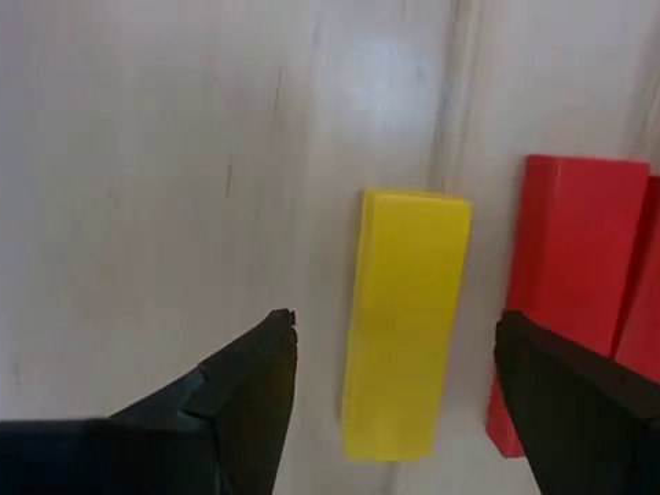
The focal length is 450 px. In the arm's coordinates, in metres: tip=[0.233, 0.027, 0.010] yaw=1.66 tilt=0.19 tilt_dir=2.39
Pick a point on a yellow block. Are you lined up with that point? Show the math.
Yellow block: at (404, 323)
Where the gripper would land: (393, 321)
Gap right in the picture ≈ 0.004 m
Gap up in the picture ≈ -0.001 m
Picture right, in the arm's axes = (cos(yaw), sin(yaw)) = (cos(1.66), sin(1.66)) = (-0.089, 0.996)
Picture up, in the arm's axes = (-sin(yaw), cos(yaw)) = (-0.996, -0.089)
Move = gap right × picture right + gap up × picture up = 0.004 × (-0.089, 0.996) + (-0.001) × (-0.996, -0.089) = (0.001, 0.004) m
New position = tip + move = (0.233, 0.027) + (0.001, 0.004) = (0.234, 0.031) m
Distance to move = √(0.001² + 0.004²) = 0.004 m
Lined up (within 0.02 m)? 0.004 < 0.02, so yes
